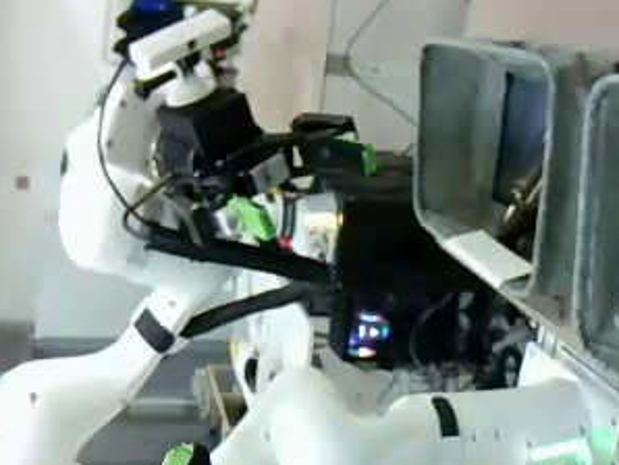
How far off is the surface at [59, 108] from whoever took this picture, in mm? Close to 4949 mm.
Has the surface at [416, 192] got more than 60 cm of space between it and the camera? Yes.
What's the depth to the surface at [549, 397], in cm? It's 85.4 cm away.
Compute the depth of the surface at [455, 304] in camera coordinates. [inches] The surface at [455, 304] sits about 91.3 in away.
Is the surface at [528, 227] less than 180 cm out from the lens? Yes.
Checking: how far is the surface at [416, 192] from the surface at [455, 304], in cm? Straight line: 157.6 cm.
